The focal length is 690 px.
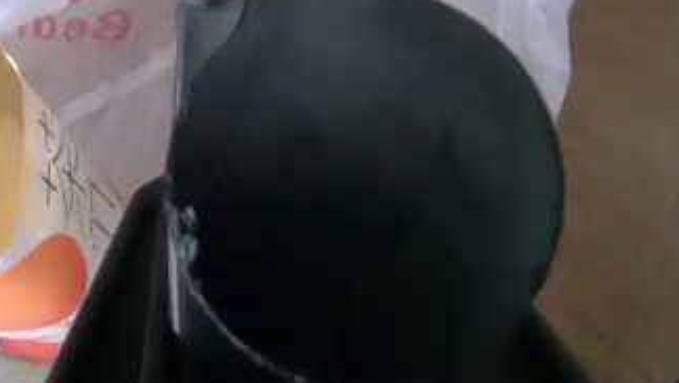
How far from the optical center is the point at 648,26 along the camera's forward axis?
0.29 metres

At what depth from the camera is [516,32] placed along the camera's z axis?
0.22 meters

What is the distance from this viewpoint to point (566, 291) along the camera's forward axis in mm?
253

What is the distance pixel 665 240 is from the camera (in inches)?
10.16

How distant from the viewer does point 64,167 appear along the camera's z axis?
163 mm

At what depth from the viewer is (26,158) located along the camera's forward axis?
14.2 centimetres

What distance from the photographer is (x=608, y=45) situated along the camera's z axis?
0.29 metres

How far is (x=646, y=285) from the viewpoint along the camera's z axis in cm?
25.2

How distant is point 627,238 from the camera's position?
0.26 meters
